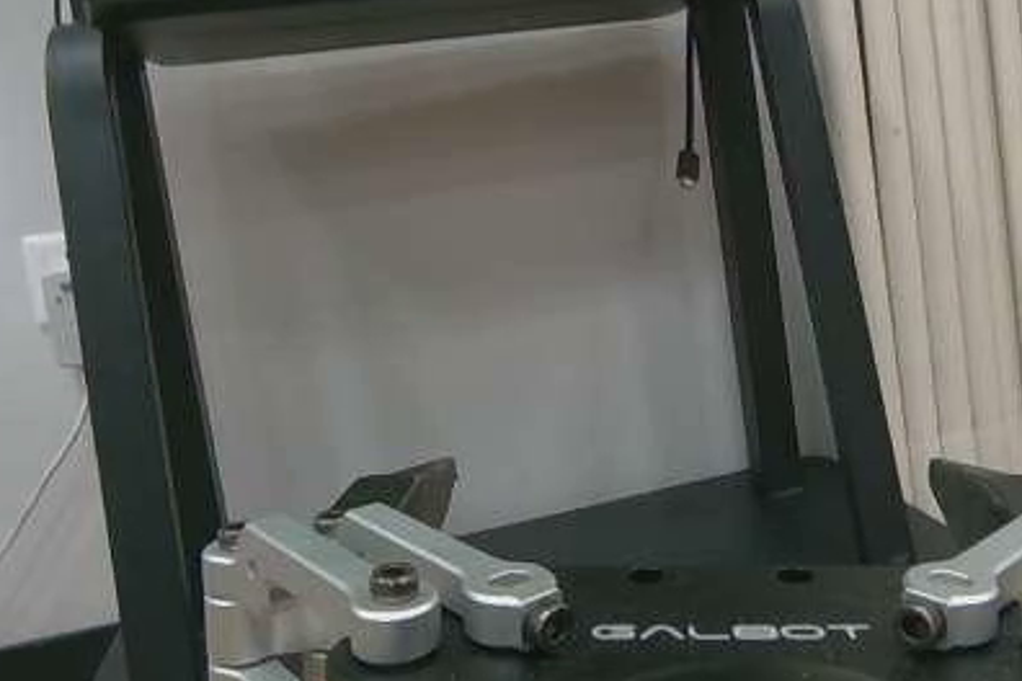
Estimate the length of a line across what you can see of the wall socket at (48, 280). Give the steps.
Real span ≈ 12.0 cm
Edges: (42, 233), (60, 363)
Span in the image = √((60 - 42)² + (363 - 233)²) = 131 px
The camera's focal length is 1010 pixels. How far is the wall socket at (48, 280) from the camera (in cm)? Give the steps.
Distance = focal length × real span / span in the image = 1010 × 12.0 / 131 = 92.5 cm
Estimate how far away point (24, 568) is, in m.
0.92
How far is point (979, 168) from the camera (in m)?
0.97
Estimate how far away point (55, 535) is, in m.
0.93
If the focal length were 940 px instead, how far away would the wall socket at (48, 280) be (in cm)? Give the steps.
Distance = focal length × real span / span in the image = 940 × 12.0 / 131 = 86.1 cm
